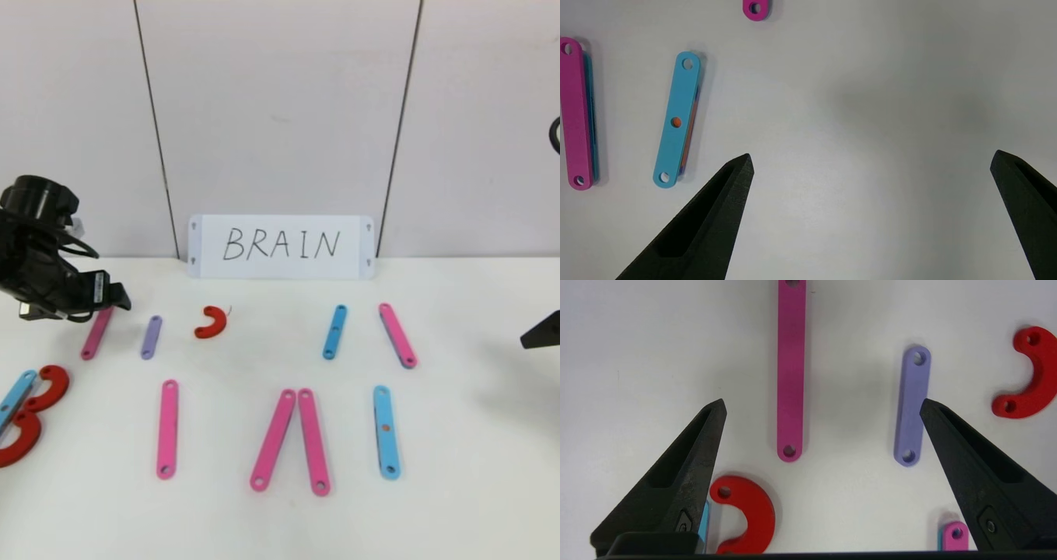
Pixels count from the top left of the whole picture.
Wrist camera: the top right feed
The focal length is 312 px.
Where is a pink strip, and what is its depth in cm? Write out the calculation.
Location: (574, 114)
Edges: (568, 37), (580, 189)
Apparent span = sqrt((580 - 568)**2 + (189 - 37)**2) = 152 px
True span ~ 12.9 cm
Depth = focal length * true span / apparent span = 312 * 12.9 / 152 = 26.5 cm
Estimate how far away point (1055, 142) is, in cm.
27.8
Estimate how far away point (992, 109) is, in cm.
27.4
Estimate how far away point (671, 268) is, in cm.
7.3
